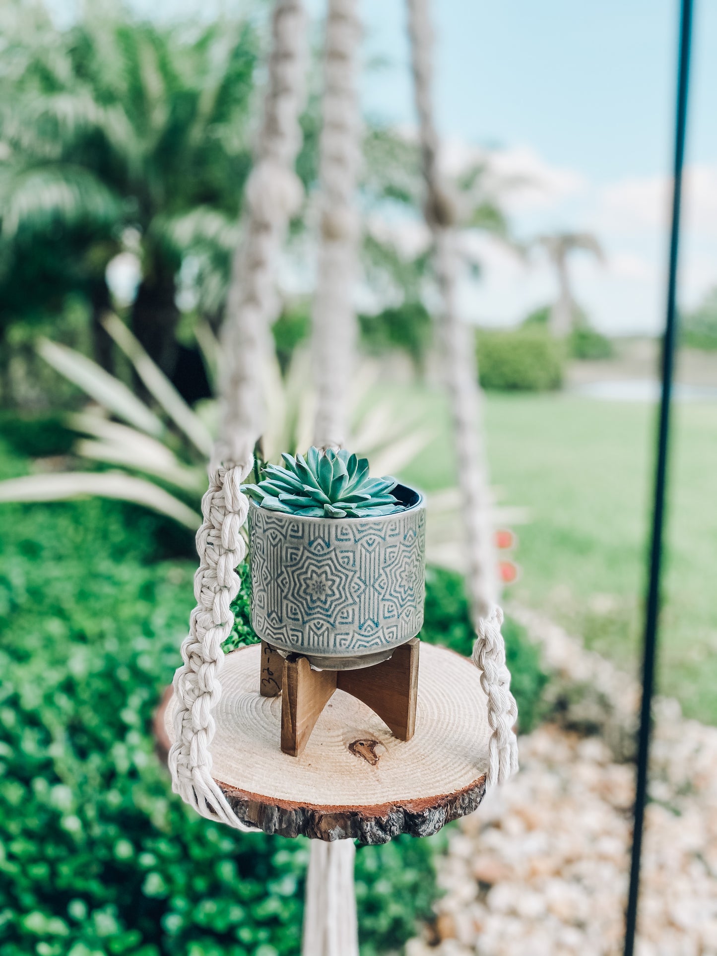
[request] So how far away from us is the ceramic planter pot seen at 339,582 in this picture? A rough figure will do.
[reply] It's roughly 26 inches from the lens.
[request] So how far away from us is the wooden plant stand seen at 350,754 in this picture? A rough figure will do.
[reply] It's roughly 27 inches from the lens.
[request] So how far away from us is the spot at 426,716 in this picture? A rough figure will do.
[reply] It's roughly 29 inches from the lens.
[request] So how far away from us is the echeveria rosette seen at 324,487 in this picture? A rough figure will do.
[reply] It's roughly 27 inches from the lens.
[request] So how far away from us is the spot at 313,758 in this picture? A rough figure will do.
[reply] It's roughly 27 inches from the lens.
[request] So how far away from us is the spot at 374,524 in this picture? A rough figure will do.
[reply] It's roughly 26 inches from the lens.
